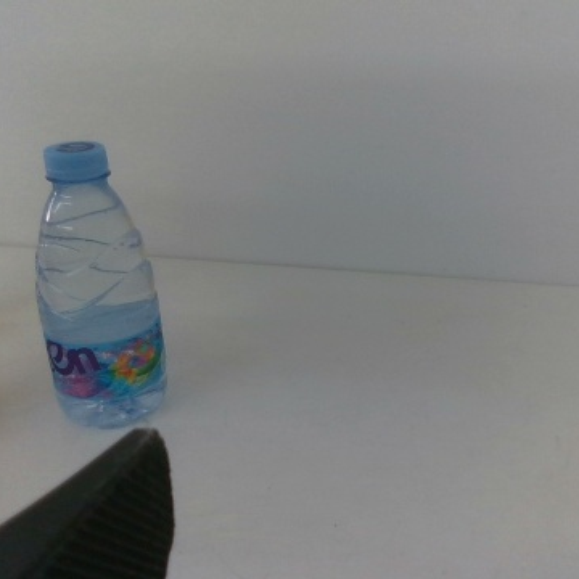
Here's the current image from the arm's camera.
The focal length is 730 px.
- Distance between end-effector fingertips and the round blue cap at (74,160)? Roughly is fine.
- 32 cm
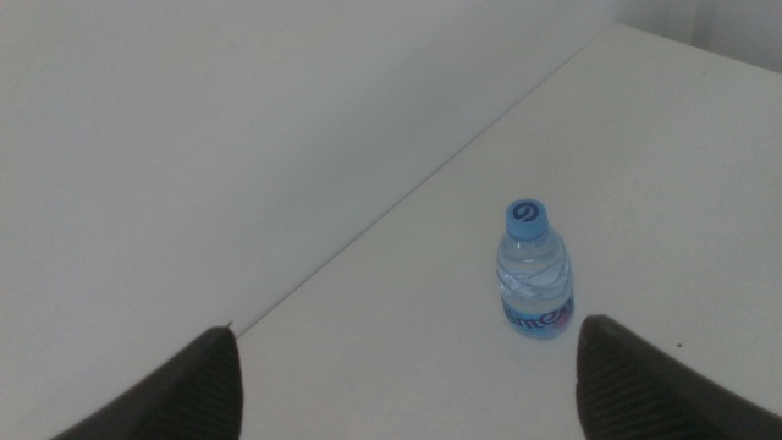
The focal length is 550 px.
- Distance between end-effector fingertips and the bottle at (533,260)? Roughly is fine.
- 33 cm
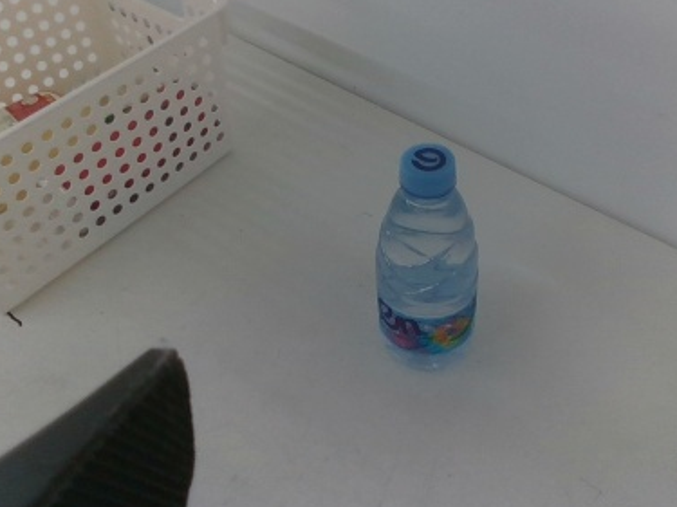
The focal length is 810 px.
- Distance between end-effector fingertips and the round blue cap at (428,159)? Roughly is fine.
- 34 cm
